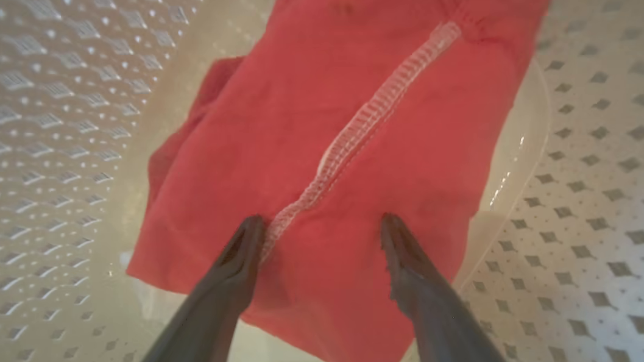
Could you estimate how far pixel (3,213) is from the camera? In centimeters, please. Number only.

11.0

between pixel (599,322) and pixel (145,100) which is further from camera

pixel (145,100)

I want the depth gap: how far behind pixel (21,24) is pixel (109,339)? In centimeters, please. Number only.

8.9

How much distance separates the camera from pixel (105,239)? In centimeters, please. Number only.

16.5

What distance separates pixel (82,139) from the camera? In centimeters, please. Number only.

12.4

